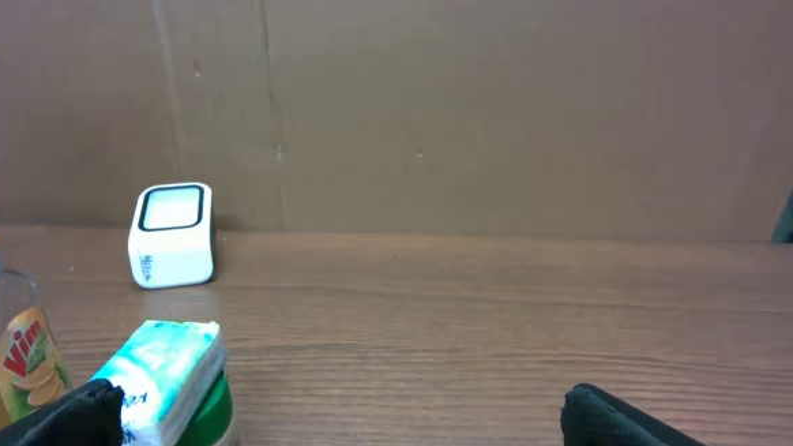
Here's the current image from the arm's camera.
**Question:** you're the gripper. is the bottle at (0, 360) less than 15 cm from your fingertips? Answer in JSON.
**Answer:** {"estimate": false}

